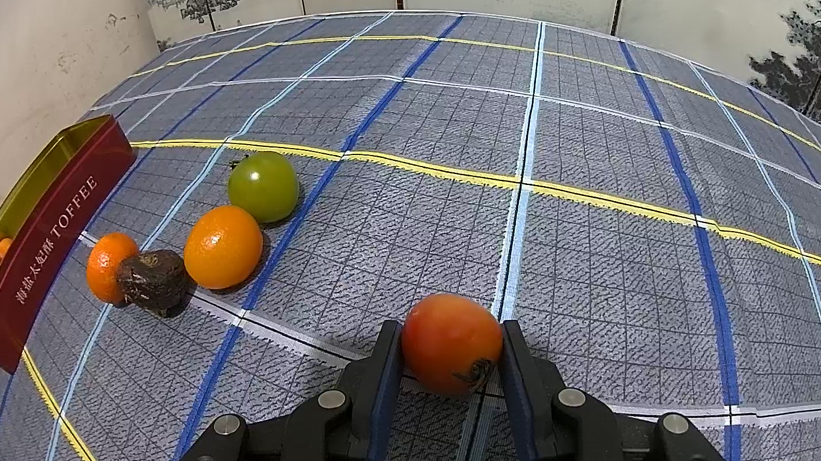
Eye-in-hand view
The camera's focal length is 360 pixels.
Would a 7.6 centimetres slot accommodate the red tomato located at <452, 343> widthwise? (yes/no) Yes
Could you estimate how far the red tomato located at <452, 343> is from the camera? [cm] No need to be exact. Roughly 10 centimetres
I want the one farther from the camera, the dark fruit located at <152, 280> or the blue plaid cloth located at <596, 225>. The blue plaid cloth
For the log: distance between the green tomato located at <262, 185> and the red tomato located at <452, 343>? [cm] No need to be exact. Roughly 11 centimetres
